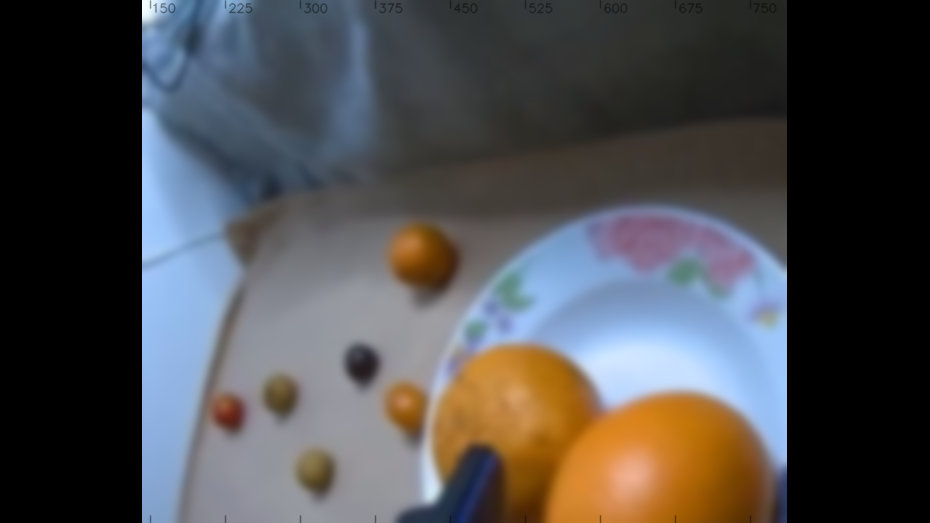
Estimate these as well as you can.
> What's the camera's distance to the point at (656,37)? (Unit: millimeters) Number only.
185
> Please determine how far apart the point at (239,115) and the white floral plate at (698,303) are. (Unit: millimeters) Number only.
348
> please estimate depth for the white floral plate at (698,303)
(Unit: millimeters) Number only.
194
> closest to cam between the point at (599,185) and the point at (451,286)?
point at (599,185)
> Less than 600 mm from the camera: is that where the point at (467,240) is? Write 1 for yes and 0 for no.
1
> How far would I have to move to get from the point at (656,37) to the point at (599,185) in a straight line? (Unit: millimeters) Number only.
93
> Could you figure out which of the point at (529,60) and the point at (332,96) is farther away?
point at (332,96)
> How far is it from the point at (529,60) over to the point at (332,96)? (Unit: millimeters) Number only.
137
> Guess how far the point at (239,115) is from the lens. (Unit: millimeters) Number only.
396
